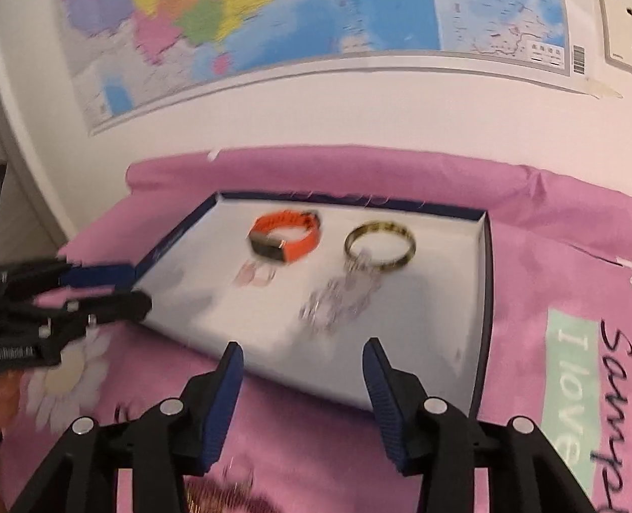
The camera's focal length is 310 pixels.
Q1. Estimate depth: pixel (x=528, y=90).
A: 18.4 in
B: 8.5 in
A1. B

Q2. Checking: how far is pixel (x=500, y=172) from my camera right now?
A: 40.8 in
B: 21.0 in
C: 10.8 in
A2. C

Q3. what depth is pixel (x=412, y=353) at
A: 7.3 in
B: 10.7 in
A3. A

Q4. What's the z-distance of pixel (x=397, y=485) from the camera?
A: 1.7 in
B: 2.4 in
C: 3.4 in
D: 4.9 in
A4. D

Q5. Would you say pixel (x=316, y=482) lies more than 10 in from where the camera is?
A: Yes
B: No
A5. B

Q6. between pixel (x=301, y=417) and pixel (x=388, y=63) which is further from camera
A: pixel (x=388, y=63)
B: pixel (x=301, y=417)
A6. A

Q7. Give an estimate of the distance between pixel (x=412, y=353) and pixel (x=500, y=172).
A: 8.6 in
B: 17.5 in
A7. A

